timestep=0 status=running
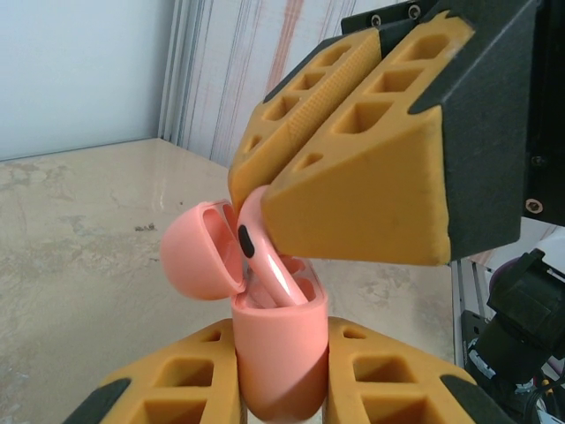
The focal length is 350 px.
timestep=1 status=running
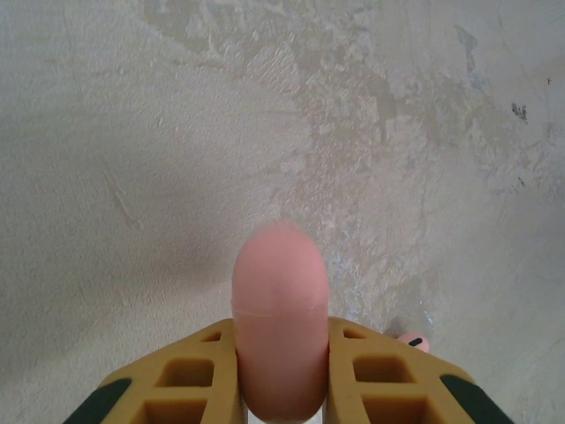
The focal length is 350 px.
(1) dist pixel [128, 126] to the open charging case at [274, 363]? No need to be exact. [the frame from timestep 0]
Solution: 905 mm
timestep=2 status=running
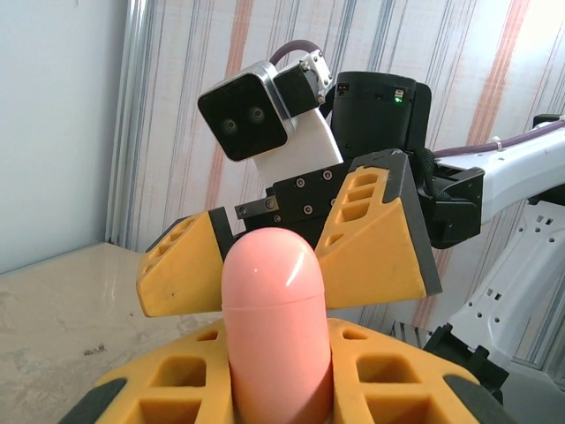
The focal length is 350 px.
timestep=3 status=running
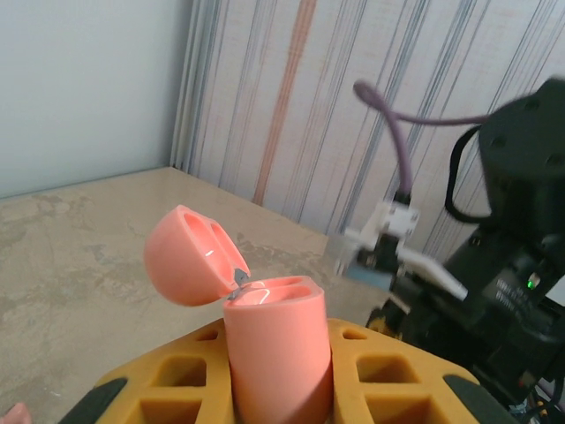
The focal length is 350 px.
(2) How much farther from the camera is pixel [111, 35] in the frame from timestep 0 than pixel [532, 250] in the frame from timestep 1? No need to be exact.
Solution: 415 mm
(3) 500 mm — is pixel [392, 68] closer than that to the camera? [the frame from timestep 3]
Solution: Nope
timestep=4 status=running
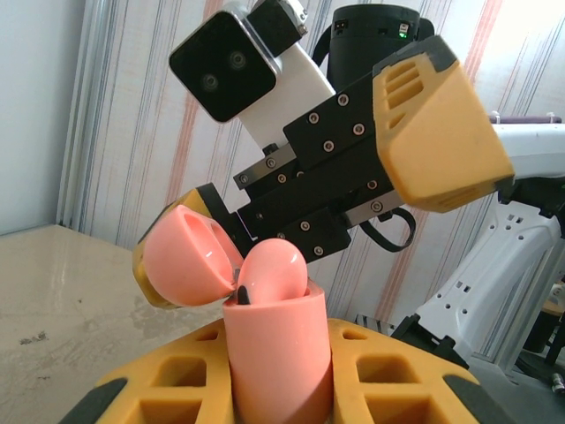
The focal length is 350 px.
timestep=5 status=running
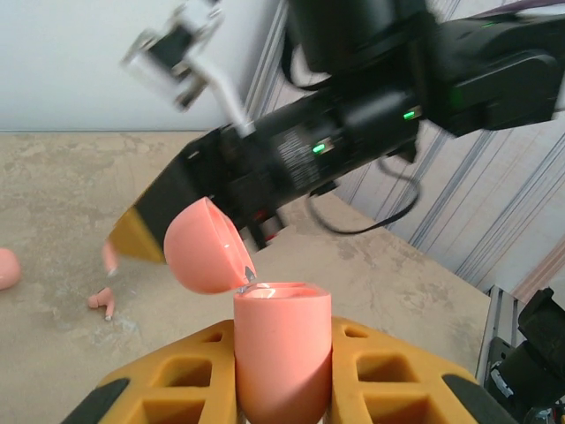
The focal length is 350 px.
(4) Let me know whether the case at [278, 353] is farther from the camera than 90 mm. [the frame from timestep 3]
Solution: Nope
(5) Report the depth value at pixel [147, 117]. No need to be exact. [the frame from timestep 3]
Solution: 869 mm
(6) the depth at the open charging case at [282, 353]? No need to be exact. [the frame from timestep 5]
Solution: 64 mm
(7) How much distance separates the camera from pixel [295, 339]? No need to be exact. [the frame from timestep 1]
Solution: 70 mm
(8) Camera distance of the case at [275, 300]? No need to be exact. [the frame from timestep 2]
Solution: 63 mm
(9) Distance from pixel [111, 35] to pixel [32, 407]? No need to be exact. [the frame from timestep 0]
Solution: 707 mm
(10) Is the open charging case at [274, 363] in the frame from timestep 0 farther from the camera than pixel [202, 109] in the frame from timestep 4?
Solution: Nope
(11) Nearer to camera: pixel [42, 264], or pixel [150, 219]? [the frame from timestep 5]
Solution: Pixel [150, 219]
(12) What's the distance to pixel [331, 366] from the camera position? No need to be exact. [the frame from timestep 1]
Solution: 71 mm
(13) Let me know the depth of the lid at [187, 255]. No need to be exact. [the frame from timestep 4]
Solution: 72 mm
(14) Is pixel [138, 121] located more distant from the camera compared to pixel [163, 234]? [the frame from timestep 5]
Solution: Yep
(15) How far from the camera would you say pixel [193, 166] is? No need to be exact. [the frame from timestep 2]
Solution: 830 mm
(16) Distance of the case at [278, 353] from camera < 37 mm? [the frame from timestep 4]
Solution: Nope
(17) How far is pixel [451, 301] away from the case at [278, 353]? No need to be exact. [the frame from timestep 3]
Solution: 180 mm
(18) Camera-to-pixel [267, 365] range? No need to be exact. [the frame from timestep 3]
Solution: 61 mm
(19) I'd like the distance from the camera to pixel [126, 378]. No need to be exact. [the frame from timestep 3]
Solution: 64 mm
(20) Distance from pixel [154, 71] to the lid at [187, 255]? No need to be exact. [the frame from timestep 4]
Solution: 793 mm
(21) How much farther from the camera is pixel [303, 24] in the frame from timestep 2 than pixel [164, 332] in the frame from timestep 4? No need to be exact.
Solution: 195 mm
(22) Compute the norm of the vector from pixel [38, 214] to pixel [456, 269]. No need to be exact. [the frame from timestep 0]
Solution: 679 mm
